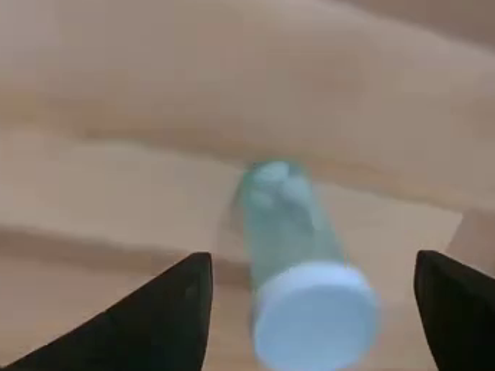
Input: How far am I from the small pale-green bottle, measured at the fingertips? Give it in m. Tell me briefly.
Output: Distance is 0.017 metres.
